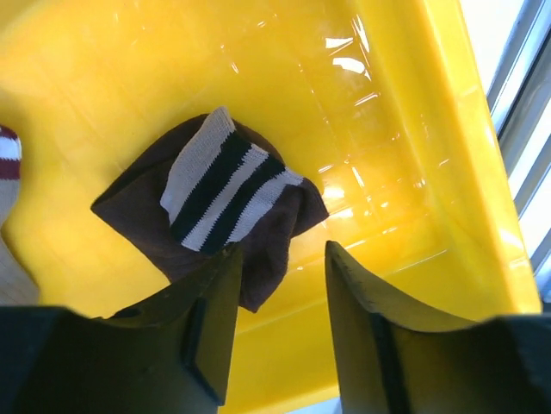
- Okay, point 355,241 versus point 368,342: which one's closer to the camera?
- Point 368,342
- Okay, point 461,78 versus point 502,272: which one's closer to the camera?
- Point 461,78
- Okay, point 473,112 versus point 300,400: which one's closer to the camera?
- Point 473,112
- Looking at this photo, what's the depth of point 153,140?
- 177 mm
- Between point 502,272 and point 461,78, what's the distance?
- 86 mm
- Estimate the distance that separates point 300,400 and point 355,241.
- 94 mm
